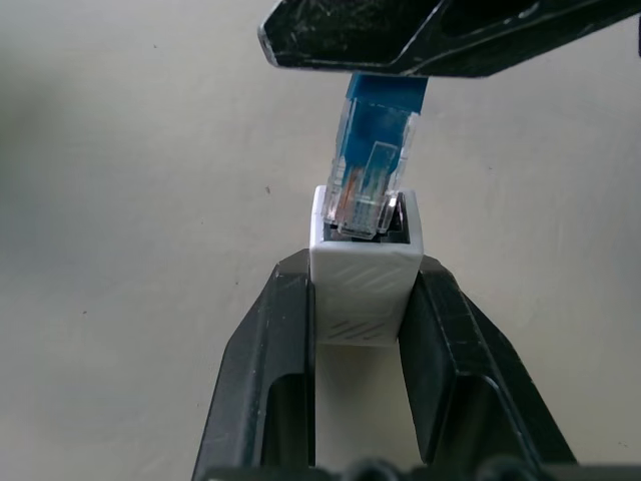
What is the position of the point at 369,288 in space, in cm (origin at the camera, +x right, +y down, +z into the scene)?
(1.0, 0.9, 8.0)

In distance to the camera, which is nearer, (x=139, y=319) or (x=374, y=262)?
(x=374, y=262)

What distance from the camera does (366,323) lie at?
8.7cm

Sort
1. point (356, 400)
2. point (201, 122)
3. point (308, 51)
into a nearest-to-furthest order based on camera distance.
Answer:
point (308, 51) → point (356, 400) → point (201, 122)

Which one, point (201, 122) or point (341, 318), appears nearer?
point (341, 318)

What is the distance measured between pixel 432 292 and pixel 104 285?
9.0 centimetres

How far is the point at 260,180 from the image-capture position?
12.8 cm

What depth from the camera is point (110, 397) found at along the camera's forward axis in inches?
3.87

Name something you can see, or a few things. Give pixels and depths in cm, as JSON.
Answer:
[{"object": "white coupler", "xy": [364, 290], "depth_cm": 8.0}, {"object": "plug", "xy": [370, 186], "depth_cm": 7.2}]

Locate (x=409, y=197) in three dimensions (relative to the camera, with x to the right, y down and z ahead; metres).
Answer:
(0.019, -0.009, 0.083)

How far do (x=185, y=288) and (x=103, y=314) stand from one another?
0.075ft

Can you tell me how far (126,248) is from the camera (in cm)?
11.6

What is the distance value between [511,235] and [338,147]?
8.1 cm

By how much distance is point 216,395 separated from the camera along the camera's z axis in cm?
6.2

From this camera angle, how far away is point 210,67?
150mm

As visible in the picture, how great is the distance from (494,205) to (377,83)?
8.1cm

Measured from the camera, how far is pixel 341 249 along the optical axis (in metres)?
0.075

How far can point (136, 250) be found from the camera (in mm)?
116
